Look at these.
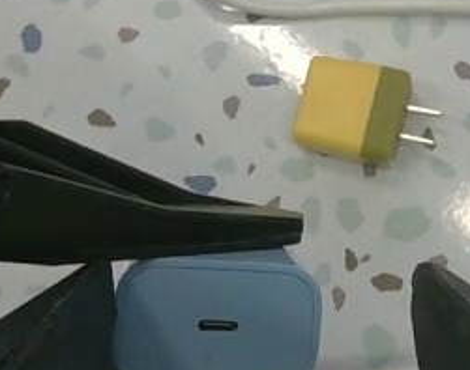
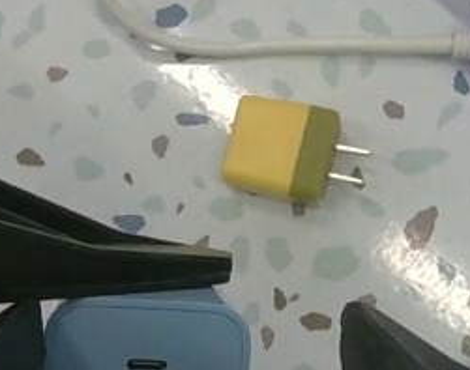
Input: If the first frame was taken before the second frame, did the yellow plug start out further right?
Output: yes
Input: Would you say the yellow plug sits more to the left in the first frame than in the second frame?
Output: no
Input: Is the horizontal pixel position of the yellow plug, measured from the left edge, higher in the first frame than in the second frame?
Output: yes
